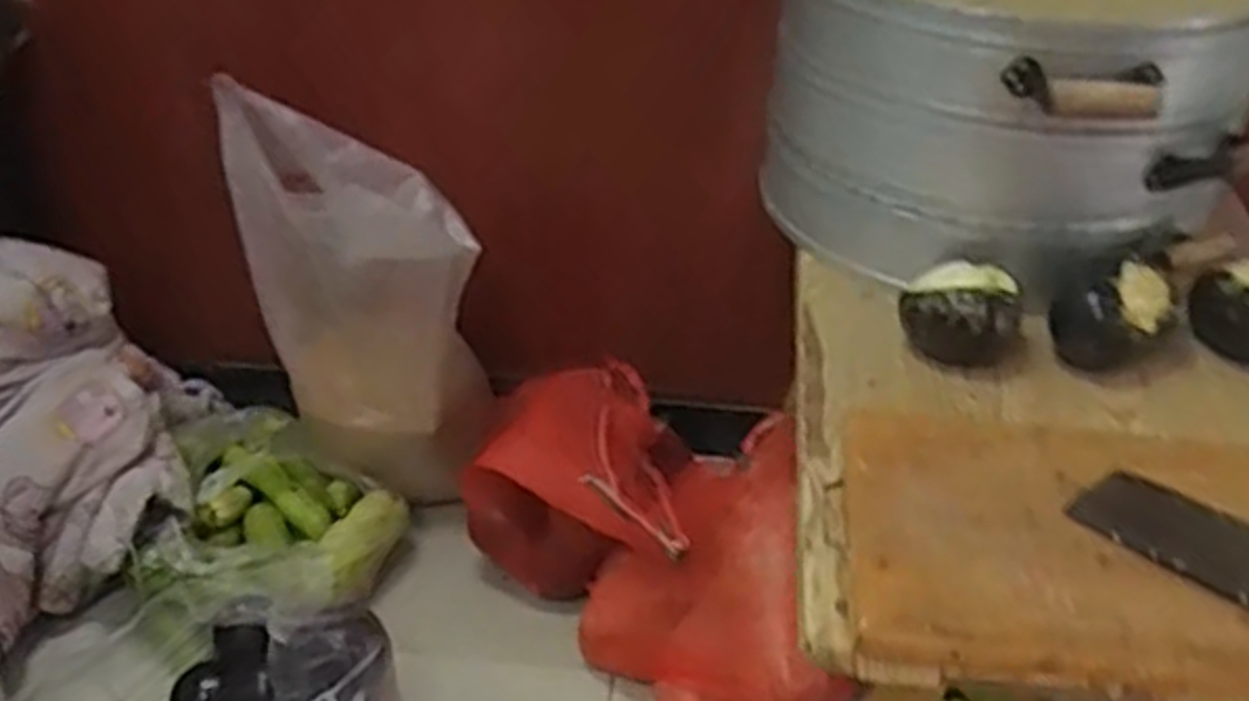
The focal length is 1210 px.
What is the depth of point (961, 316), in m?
1.288
